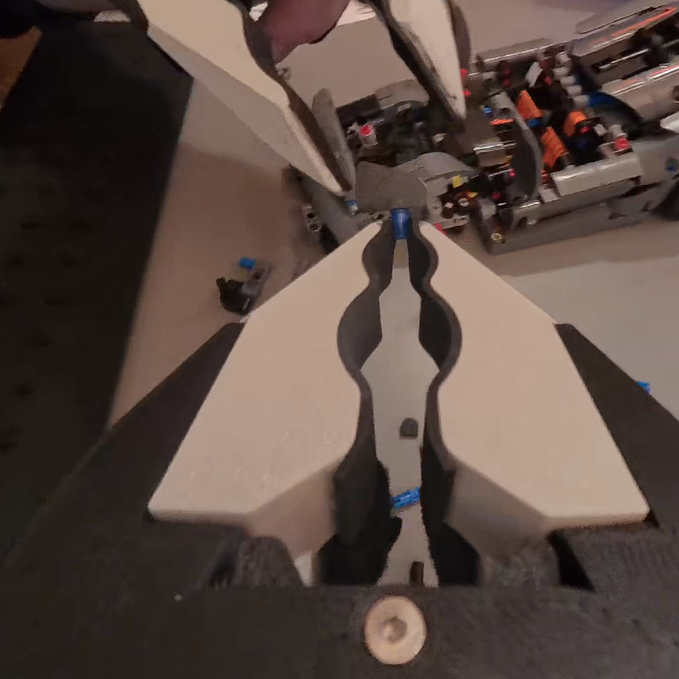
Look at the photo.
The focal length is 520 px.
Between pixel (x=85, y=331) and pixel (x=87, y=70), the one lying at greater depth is pixel (x=87, y=70).
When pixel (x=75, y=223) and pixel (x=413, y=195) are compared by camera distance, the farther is pixel (x=75, y=223).
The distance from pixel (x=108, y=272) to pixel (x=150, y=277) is 22 millimetres.
